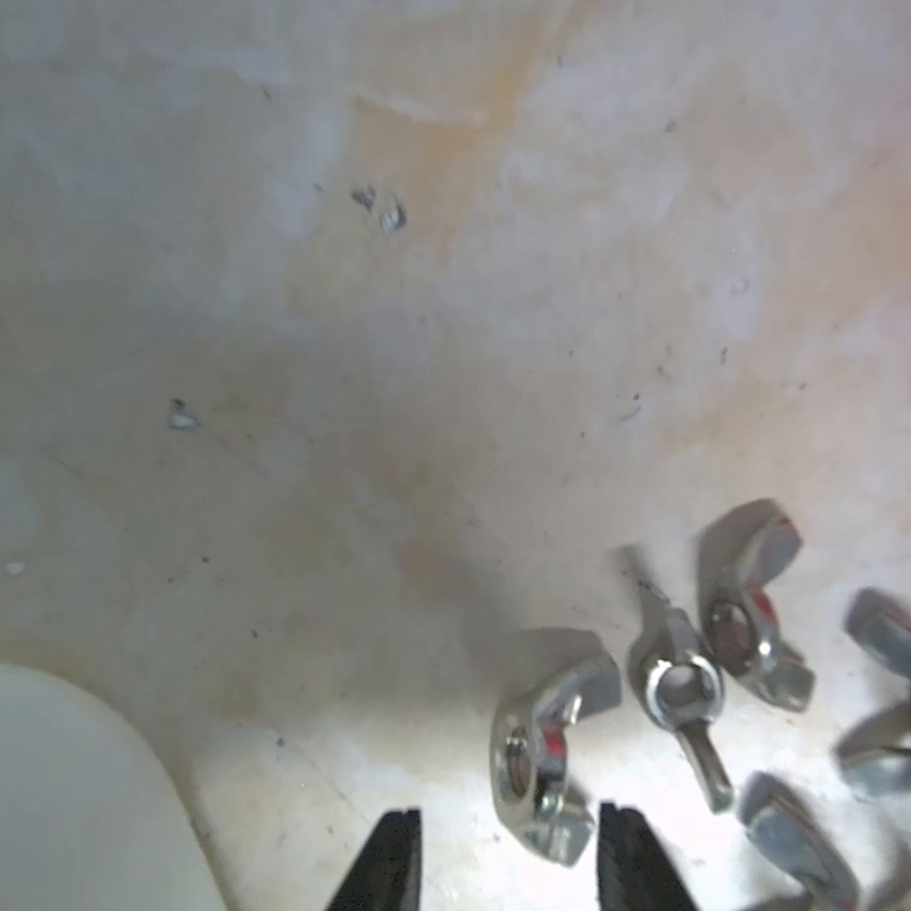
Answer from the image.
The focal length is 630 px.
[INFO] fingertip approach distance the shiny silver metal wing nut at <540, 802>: 0.021m.
